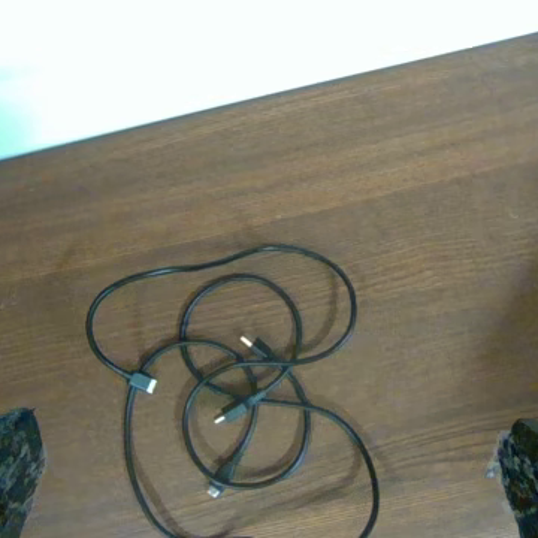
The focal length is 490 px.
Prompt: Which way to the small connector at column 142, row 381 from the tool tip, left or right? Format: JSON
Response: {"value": "left"}

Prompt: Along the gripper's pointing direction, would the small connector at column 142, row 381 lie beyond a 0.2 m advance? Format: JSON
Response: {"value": true}

